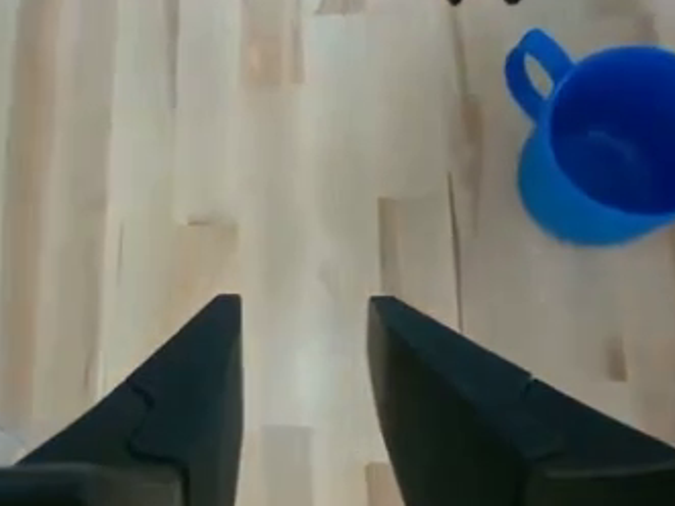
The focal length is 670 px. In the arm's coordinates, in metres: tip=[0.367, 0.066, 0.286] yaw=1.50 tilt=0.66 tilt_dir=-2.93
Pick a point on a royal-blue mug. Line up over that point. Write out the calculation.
Royal-blue mug: at (631, 158)
Spot straight below the gripper: (381, 376)
Error right in the picture ~ 0.151 m
Error up in the picture ~ 0.124 m
Picture right, in the arm's axes = (cos(yaw), sin(yaw)) = (cos(1.50), sin(1.50)) = (0.071, 0.997)
Picture up, in the arm's axes = (-sin(yaw), cos(yaw)) = (-0.997, 0.071)
Move = error right * picture right + error up * picture up = 0.151 * (0.071, 0.997) + 0.124 * (-0.997, 0.071) = (-0.113, 0.159) m
Target = tip + move = (0.367, 0.066) + (-0.113, 0.159) = (0.254, 0.225) m
Distance to move = sqrt((-0.113)**2 + 0.159**2) = 0.195 m
Already lined up (within 0.02 m)? 0.195 >= 0.02, so no
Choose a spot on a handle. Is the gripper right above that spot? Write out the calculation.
Handle: at (539, 47)
Spot straight below the gripper: (381, 376)
Error right in the picture ~ 0.091 m
Error up in the picture ~ 0.162 m
Picture right, in the arm's axes = (cos(yaw), sin(yaw)) = (cos(1.50), sin(1.50)) = (0.071, 0.997)
Picture up, in the arm's axes = (-sin(yaw), cos(yaw)) = (-0.997, 0.071)
Move = error right * picture right + error up * picture up = 0.091 * (0.071, 0.997) + 0.162 * (-0.997, 0.071) = (-0.155, 0.102) m
Target = tip + move = (0.367, 0.066) + (-0.155, 0.102) = (0.212, 0.168) m
Distance to move = sqrt((-0.155)**2 + 0.102**2) = 0.186 m
Lined up (within 0.02 m)? 0.186 >= 0.02, so no
